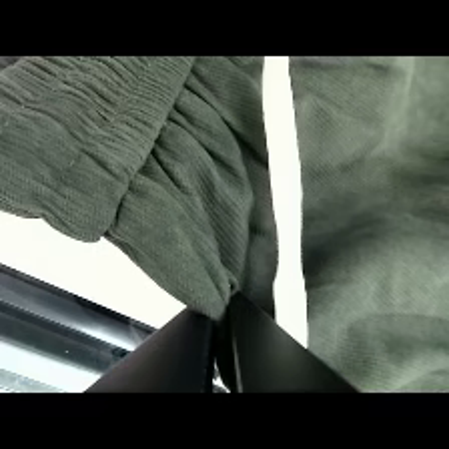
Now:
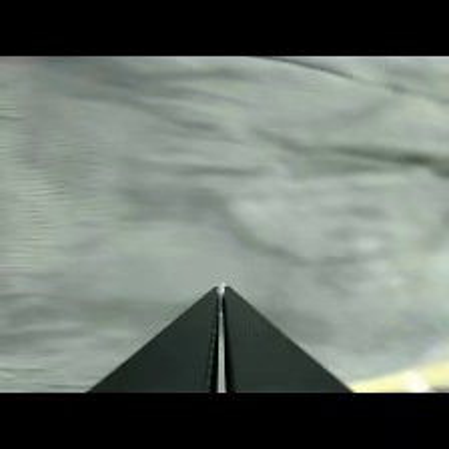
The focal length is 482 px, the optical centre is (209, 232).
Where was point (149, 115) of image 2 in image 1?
out of view
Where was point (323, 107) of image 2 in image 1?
out of view
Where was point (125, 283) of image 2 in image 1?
out of view
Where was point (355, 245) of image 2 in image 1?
out of view
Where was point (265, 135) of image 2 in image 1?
out of view
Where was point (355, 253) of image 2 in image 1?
out of view
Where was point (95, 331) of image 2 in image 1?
out of view
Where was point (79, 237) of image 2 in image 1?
out of view
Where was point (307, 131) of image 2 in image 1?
out of view
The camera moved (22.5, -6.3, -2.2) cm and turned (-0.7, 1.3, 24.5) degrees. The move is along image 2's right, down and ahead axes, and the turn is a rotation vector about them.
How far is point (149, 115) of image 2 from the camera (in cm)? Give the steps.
In image 1: out of view, so can't triangulate
Depth: about 30.0 cm
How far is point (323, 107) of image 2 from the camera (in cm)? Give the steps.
In image 1: out of view, so can't triangulate
Depth: about 33.8 cm
